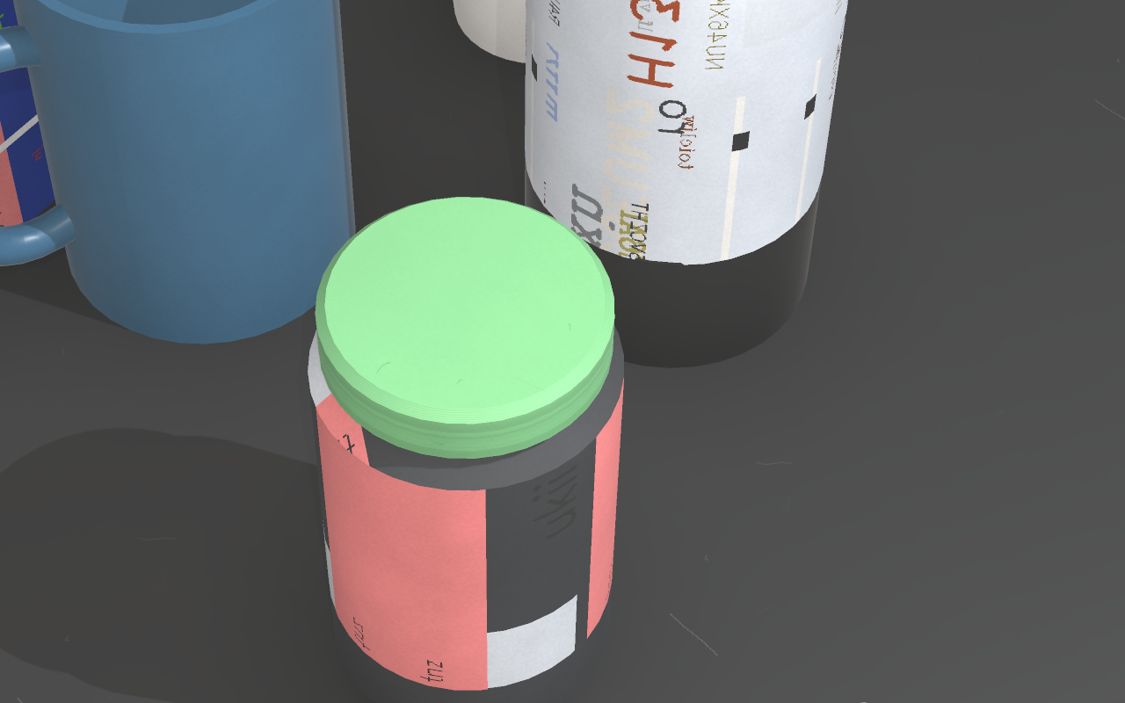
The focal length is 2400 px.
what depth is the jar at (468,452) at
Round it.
18 inches
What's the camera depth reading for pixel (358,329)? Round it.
19 inches
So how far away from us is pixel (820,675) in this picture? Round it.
22 inches
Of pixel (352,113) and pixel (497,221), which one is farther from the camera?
pixel (352,113)
